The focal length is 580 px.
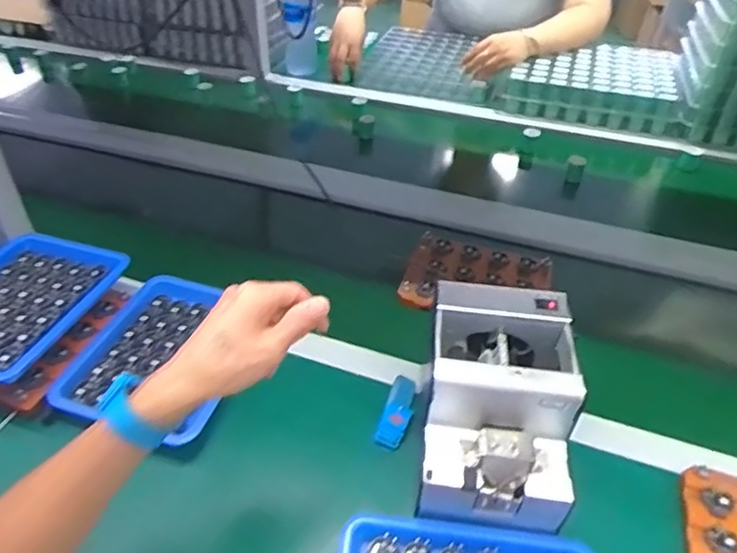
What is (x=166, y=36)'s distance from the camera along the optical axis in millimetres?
1535

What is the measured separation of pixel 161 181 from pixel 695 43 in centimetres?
132.8

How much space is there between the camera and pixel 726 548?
526mm

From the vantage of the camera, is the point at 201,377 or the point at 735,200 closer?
the point at 201,377

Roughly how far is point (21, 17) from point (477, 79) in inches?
75.37

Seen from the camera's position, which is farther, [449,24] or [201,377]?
[449,24]

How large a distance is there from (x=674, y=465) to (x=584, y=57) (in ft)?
3.507

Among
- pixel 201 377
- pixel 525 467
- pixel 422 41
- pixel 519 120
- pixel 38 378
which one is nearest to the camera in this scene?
pixel 201 377

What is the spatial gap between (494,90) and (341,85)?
358mm

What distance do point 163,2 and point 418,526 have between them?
155.3 cm

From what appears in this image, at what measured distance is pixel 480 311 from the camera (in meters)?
0.550

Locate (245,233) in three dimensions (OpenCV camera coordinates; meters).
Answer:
(-0.426, -0.149, 1.996)

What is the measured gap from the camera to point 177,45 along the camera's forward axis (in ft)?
5.132

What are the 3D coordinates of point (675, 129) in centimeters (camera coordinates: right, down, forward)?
(61.0, -29.3, 119.4)

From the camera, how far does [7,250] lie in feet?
2.480

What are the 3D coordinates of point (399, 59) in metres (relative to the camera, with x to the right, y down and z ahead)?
(0.079, -0.553, 1.495)

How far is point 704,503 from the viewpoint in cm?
55.8

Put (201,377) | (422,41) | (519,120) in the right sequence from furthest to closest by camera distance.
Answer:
(422,41) → (519,120) → (201,377)

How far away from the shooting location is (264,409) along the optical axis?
71.0cm

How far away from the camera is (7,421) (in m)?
0.607

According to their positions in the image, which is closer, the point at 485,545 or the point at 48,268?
the point at 485,545

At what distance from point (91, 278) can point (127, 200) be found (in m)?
0.965

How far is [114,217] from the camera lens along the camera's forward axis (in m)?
1.659
